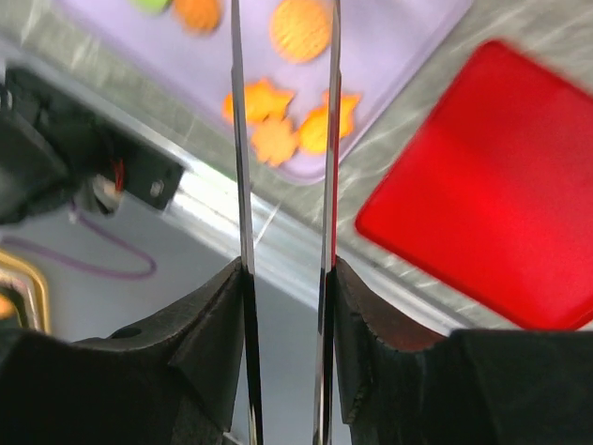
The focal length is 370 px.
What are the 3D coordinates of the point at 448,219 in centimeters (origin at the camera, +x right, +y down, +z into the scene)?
(14.3, -0.3, 34.3)

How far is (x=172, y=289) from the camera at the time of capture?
47.7cm

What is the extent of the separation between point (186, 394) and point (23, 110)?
442 mm

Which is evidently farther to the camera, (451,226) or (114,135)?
(114,135)

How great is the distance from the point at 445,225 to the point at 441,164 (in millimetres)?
62

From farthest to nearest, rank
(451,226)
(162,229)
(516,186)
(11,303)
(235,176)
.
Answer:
(11,303) → (162,229) → (235,176) → (451,226) → (516,186)

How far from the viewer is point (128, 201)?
425mm

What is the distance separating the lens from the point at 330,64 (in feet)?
0.968

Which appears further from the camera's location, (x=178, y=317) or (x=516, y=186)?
(x=516, y=186)

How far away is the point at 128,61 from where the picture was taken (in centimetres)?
34.1

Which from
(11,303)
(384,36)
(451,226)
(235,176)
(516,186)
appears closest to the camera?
(384,36)

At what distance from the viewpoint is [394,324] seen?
0.081 m

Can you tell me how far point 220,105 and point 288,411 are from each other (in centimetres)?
44.4

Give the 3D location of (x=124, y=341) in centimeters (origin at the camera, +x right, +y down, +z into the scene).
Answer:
(-3.1, 2.1, 6.7)

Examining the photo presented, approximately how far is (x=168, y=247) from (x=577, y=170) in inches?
16.44

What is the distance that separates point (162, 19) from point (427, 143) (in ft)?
0.824

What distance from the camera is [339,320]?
109 mm

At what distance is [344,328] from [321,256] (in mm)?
301

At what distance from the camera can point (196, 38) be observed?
316 millimetres

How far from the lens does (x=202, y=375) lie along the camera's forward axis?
8.2cm

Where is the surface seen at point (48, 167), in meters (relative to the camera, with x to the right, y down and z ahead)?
(-0.196, -0.043, 0.292)

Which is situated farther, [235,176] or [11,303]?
[11,303]

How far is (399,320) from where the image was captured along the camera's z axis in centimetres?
8.3
